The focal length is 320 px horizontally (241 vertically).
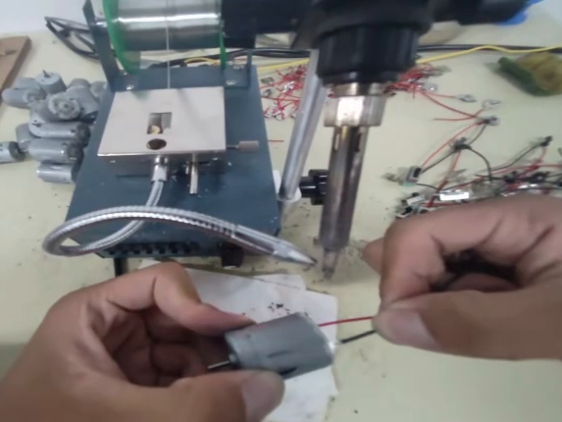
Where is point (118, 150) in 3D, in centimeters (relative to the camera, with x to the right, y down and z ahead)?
(-7.9, -4.0, 14.5)

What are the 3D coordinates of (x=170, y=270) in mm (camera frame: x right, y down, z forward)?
(-45, 32, 125)

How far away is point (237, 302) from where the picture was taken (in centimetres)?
19.2

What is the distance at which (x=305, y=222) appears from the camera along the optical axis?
9.59 inches

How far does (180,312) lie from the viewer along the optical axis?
116mm

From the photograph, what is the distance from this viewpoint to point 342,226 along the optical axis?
0.094 m

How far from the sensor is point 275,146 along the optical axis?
0.281m

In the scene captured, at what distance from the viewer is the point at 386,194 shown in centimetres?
26.6

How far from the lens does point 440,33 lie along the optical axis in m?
0.378

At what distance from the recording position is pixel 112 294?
0.115 metres

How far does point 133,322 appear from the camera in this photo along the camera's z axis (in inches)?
4.80
